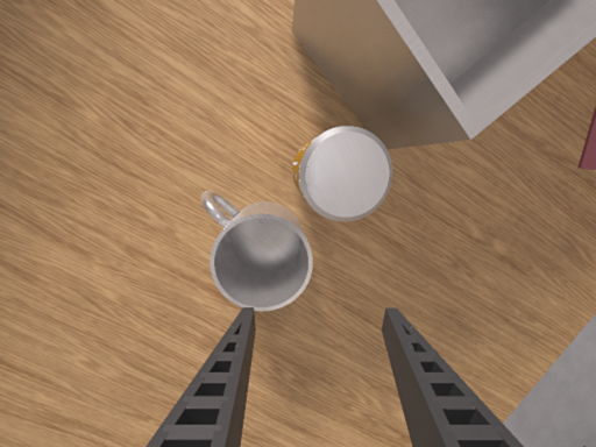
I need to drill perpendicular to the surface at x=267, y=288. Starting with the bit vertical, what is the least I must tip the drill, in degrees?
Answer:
89
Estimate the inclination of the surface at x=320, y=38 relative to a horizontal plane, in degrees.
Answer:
90
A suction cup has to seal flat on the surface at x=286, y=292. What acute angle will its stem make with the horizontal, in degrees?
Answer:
1
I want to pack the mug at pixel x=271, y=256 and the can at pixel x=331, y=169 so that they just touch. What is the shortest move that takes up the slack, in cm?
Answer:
2.1
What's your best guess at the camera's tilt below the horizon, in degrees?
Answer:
78
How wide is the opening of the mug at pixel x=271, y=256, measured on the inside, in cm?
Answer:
7.9
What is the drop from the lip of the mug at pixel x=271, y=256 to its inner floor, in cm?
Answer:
8.2
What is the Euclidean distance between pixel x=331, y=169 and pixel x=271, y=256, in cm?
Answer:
16.1
